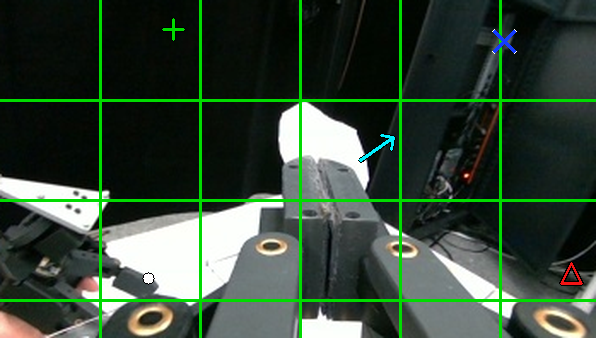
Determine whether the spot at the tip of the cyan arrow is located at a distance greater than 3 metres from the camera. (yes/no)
No
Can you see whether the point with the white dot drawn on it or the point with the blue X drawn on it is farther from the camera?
point with the blue X drawn on it
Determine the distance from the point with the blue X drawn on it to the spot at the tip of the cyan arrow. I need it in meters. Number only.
0.81
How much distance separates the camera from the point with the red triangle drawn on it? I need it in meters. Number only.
1.80
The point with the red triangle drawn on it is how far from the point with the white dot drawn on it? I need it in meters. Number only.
2.09
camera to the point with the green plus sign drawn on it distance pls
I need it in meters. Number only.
1.12
